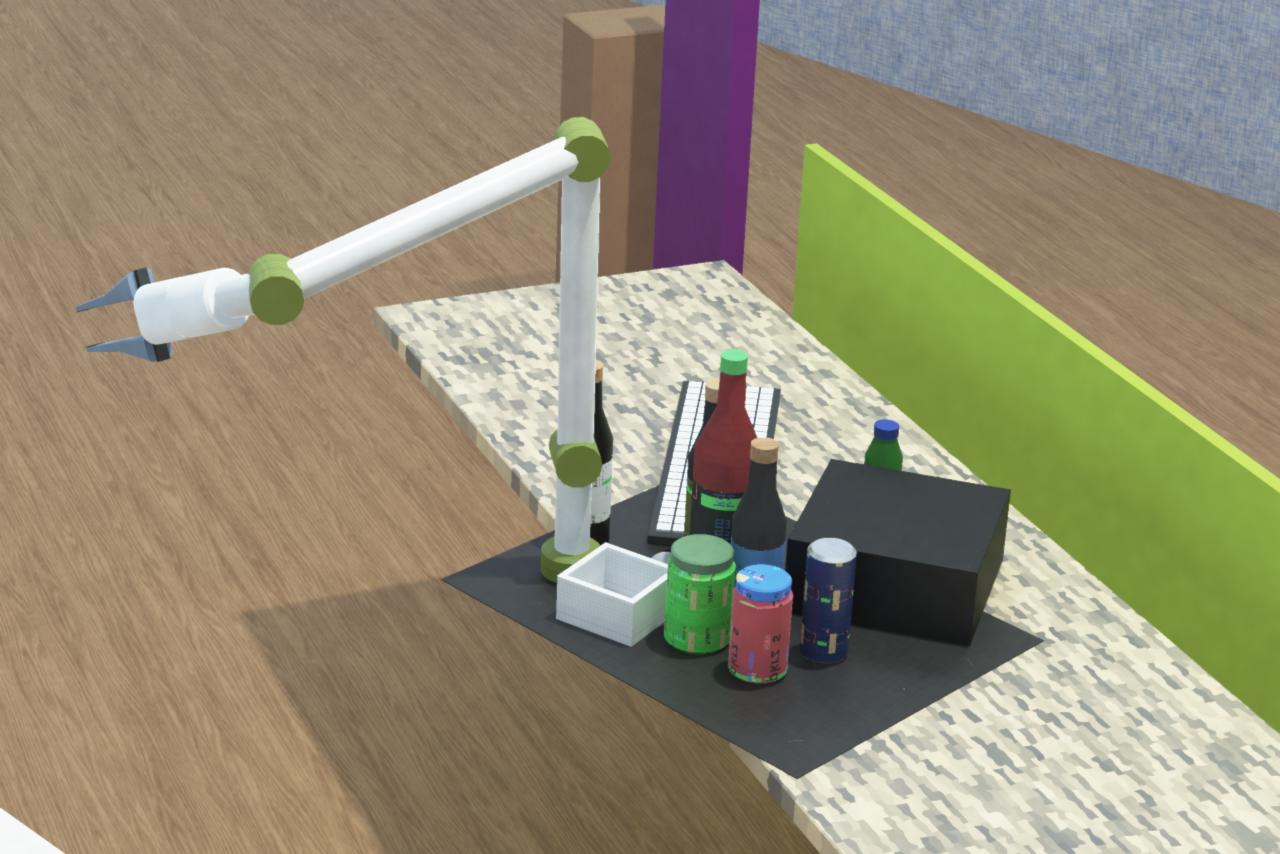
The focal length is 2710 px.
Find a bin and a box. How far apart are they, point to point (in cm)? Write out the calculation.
Bin: at (613, 594), depth ≈ 297.7 cm
Box: at (907, 547), depth ≈ 302.0 cm
Offset in the image plane ≈ 33.1 cm
Depth offset = 302.0 - 297.7 = 4.3 cm
Total distance = √(offset in the image plane² + depth offset²) = √(33.1² + 4.3²) = 33.4 cm
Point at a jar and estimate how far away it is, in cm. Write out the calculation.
Position in the image: (699, 594)
Edge pixels: (695, 653), (703, 534)
Size in the image = √((703 - 695)² + (653 - 534)²) = 119 px
True size ≈ 13.1 cm
Distance from the camera = focal length · true size / size in the image = 2710 · 13.1 / 119 = 298.3 cm
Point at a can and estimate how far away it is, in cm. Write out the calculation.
Position in the image: (827, 601)
Edge pixels: (822, 664), (833, 538)
Size in the image = √((833 - 822)² + (664 - 538)²) = 126 px
True size ≈ 14.1 cm
Distance from the camera = focal length · true size / size in the image = 2710 · 14.1 / 126 = 303.3 cm
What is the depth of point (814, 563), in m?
2.92
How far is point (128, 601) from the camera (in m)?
4.29
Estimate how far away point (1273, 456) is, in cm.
492.2
